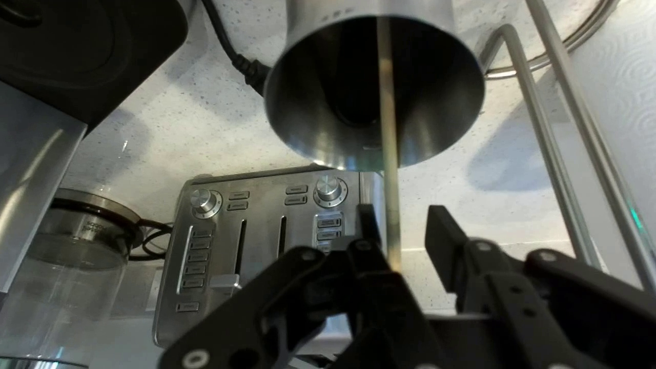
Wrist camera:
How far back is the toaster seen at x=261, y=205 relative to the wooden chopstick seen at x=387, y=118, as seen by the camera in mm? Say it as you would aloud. Two hundred fifty millimetres
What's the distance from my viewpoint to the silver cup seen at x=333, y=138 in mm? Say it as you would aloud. One hundred seventy-eight millimetres
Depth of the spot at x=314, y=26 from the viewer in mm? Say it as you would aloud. One hundred fifteen millimetres
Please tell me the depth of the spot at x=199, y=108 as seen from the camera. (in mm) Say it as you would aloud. Three hundred sixty-eight millimetres
